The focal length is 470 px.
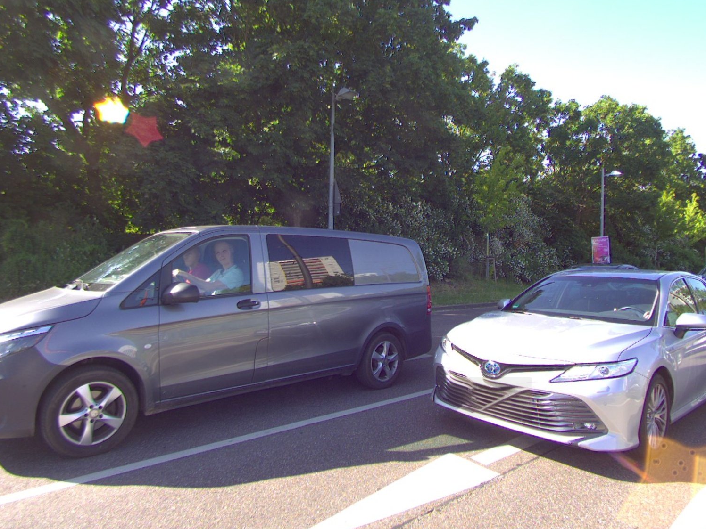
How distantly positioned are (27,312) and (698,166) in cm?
5819

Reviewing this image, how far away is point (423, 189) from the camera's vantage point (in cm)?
2430

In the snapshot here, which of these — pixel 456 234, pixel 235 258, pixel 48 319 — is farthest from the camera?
pixel 456 234

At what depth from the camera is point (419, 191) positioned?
2635 centimetres

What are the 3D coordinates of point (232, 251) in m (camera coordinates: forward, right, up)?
(4.81, -1.25, 0.13)

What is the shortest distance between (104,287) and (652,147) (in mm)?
31889

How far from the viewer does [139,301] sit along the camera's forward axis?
383 centimetres

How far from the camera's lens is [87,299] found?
12.1 ft

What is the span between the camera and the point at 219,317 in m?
4.23

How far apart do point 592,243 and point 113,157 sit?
2760 centimetres

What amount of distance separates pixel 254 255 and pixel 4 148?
12.8 metres

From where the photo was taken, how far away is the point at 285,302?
4.68 m

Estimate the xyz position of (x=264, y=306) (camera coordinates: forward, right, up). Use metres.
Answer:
(4.52, -0.86, -0.39)

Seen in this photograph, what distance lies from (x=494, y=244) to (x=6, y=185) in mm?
21737

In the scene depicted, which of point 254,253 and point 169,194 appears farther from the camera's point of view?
point 169,194

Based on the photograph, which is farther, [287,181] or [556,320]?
[287,181]

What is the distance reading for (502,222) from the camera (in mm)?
22180

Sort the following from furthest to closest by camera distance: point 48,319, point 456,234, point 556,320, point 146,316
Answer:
point 456,234
point 556,320
point 146,316
point 48,319

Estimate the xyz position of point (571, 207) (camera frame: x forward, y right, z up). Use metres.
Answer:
(32.41, 14.89, 3.73)

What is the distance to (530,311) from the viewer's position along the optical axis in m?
4.99

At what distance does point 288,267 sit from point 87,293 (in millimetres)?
1841

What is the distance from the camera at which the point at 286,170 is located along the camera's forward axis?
14137mm
